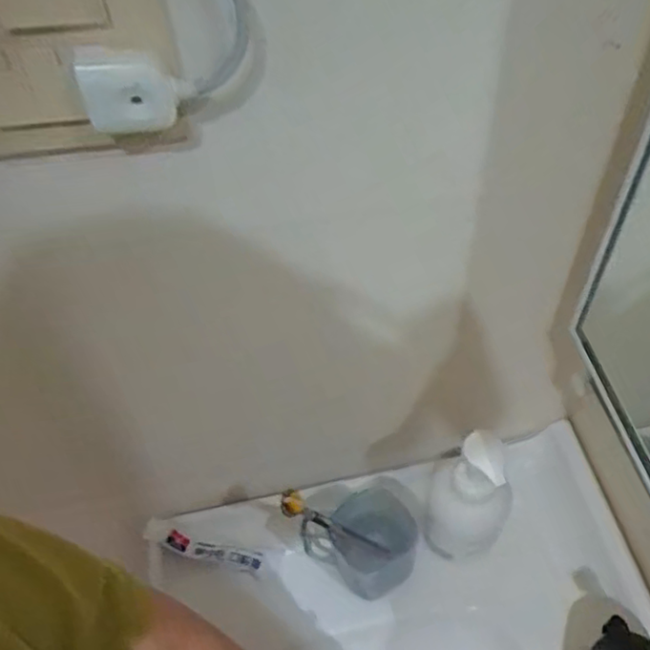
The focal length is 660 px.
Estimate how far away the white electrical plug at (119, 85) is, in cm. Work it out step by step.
Endpoints: (78, 91), (176, 91)
Physical span ≈ 4.9 cm
Apparent span = 176 - 78 = 98 px
Distance = focal length * physical span / apparent span = 660 * 4.9 / 98 = 33.0 cm
